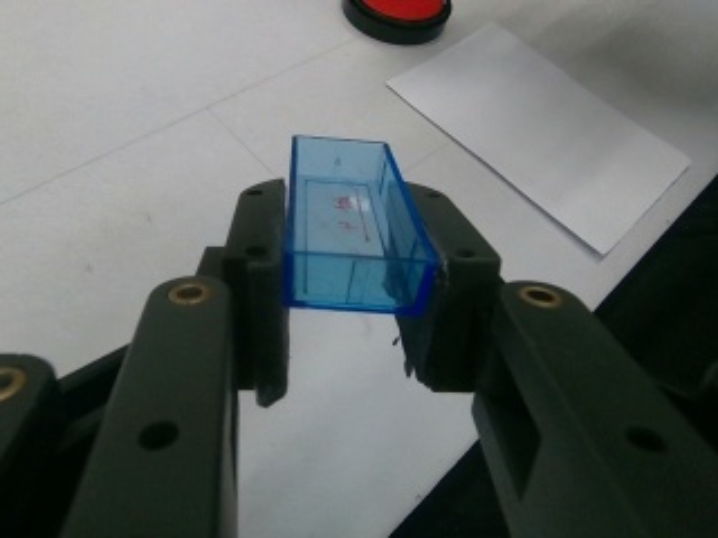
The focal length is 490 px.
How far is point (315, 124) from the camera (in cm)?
25.7
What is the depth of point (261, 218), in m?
0.10
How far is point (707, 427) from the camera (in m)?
0.07
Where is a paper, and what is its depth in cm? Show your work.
Location: (593, 169)
Endpoints: (445, 52), (648, 209)
Size in pixels = √((648 − 445)² + (209 − 52)²) = 257 px
Physical size ≈ 14.6 cm
Depth = focal length × physical size ÷ size in pixels = 490 × 14.6 ÷ 257 = 27.8 cm
